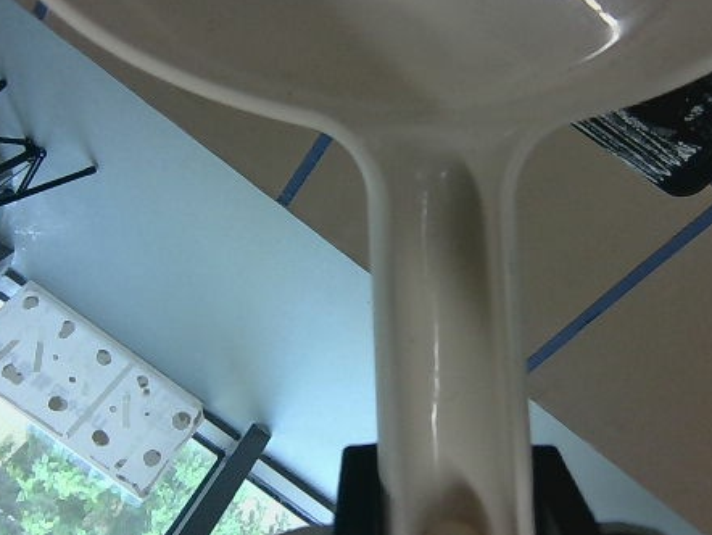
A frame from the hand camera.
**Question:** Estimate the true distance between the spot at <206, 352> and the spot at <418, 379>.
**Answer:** Approx. 5.8 ft.

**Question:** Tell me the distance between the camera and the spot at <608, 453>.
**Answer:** Approx. 2.0 ft.

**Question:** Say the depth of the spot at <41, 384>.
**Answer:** Approx. 6.3 ft.

